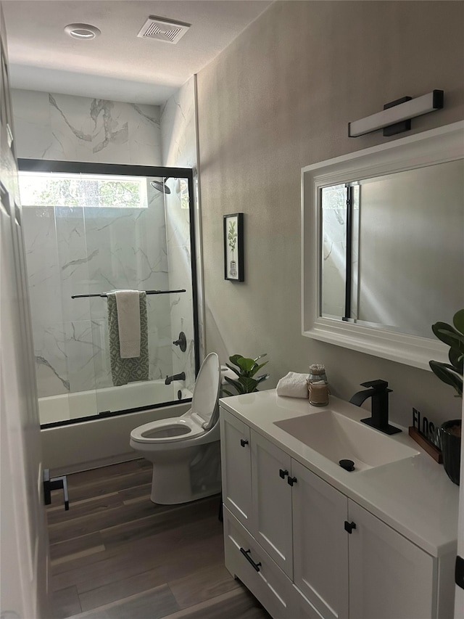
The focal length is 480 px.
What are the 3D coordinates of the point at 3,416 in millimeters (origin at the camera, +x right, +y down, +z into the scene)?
(-199, 93, 417)

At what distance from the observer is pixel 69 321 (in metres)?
3.45

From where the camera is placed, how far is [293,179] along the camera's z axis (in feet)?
8.01

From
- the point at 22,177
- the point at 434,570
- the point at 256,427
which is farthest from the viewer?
the point at 22,177

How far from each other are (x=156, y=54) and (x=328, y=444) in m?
2.65

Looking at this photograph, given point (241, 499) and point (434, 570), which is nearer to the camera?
point (434, 570)

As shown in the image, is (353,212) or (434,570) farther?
(353,212)

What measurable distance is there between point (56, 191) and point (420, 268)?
8.42 ft

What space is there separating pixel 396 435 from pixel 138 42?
2.68m

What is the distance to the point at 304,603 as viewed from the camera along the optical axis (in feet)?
5.50

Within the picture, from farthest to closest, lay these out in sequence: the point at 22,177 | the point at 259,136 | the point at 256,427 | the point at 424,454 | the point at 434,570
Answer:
the point at 22,177, the point at 259,136, the point at 256,427, the point at 424,454, the point at 434,570

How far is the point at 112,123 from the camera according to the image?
409 centimetres

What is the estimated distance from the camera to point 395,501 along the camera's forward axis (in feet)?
4.29

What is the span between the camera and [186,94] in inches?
145

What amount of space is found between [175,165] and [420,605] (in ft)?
11.6

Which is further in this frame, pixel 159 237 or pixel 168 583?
pixel 159 237

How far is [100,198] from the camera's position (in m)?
3.39

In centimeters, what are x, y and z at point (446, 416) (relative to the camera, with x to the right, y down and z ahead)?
(75, 37, 166)

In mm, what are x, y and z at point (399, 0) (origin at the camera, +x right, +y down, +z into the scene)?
(601, -1107, 1710)

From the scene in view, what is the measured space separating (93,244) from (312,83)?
1.90 metres

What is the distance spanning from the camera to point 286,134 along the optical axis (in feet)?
8.13

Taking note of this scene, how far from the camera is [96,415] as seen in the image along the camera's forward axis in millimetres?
3518

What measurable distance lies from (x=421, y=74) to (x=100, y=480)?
3008 millimetres
